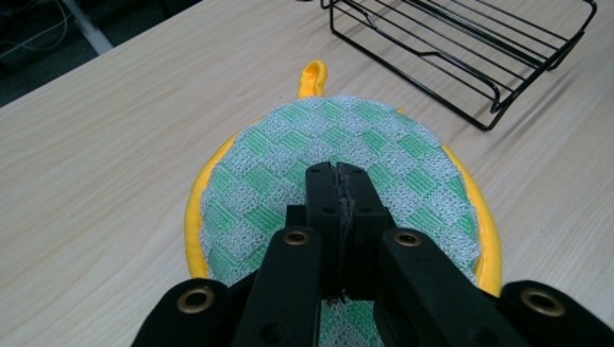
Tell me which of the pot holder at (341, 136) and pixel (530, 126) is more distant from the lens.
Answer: pixel (530, 126)
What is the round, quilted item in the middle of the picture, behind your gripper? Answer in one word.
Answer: Potholder
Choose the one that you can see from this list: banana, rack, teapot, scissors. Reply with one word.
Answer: Rack
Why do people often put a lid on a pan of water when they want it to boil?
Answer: A lid keeps the heat and steam in, so the water boils sooner.
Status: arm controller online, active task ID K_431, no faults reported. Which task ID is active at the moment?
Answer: The active task ID is K_431.
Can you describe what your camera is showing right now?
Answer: My black gripper is in front of a round green and grey checked pot holder with yellow trim, lying on a light wood-look table with a black wire rack behind it.
